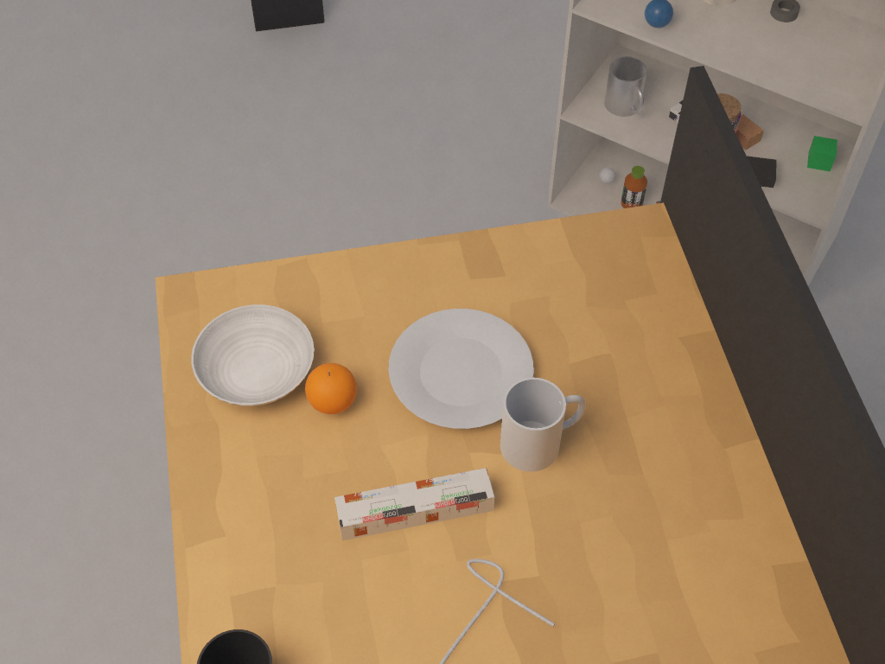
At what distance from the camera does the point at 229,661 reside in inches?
56.50

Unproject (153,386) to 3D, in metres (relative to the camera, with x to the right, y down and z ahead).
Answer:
(-0.634, 0.118, 2.621)

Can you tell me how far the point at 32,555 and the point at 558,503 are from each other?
1.279 meters

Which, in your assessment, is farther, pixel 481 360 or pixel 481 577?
pixel 481 360

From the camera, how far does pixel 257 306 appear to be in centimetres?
171.7

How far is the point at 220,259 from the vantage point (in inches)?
111.42

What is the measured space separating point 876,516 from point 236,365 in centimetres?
87.8

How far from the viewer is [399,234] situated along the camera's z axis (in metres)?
2.877

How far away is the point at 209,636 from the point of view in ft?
4.833

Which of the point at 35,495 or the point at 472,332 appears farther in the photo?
the point at 35,495

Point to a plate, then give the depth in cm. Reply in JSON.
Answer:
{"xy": [458, 367], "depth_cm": 170.4}

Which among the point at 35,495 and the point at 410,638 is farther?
the point at 35,495

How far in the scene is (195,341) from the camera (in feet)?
5.516

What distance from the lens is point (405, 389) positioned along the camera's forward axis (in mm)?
1671

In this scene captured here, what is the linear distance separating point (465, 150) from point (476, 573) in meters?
1.705

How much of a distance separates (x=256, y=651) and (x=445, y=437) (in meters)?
0.394

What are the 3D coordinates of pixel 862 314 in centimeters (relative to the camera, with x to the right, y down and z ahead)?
(96.3, -4.1, 274.0)

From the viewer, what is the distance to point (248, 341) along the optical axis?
1726 millimetres
